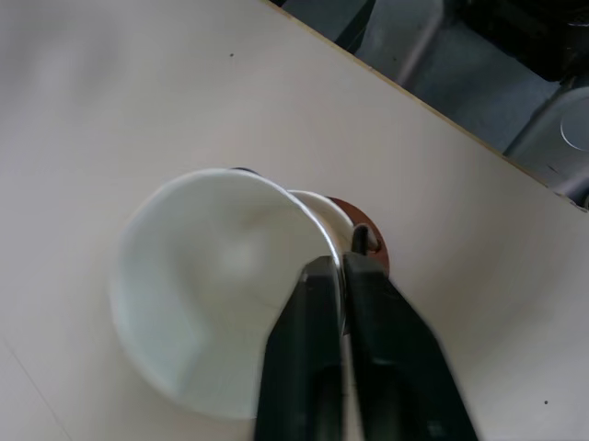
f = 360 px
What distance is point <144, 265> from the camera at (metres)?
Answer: 0.12
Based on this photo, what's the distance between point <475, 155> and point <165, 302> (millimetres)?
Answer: 218
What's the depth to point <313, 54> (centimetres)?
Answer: 27
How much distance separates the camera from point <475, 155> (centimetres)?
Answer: 24
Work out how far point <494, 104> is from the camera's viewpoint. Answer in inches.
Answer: 34
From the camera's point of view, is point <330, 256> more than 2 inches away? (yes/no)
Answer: Yes.
